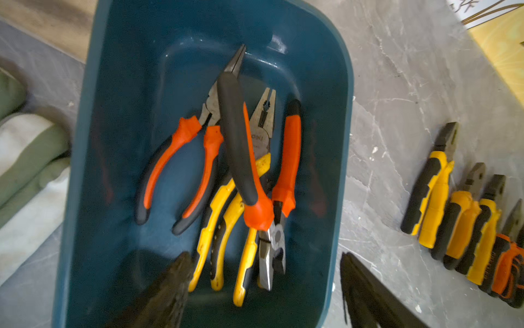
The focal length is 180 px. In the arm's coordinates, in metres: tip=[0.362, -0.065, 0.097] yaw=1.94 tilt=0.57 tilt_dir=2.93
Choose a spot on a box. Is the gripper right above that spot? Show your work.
Box: pixel (344, 142)
Spot straight below the gripper: (236, 218)
Offset right in the picture ≈ 0.074 m
Offset up in the picture ≈ 0.063 m
Picture right, in the arm's axes = (cos(yaw), sin(yaw)) = (cos(1.94), sin(1.94)) = (-0.361, 0.933)
Picture up, in the arm's axes = (-sin(yaw), cos(yaw)) = (-0.933, -0.361)
Move = offset right × picture right + offset up × picture up = 0.074 × (-0.361, 0.933) + 0.063 × (-0.933, -0.361) = (-0.085, 0.046) m
Target = tip + move = (0.362, -0.065) + (-0.085, 0.046) = (0.277, -0.019) m
Distance to move = √((-0.085)² + 0.046²) = 0.097 m
Lined up (within 0.02 m)? 0.097 ≥ 0.02, so no
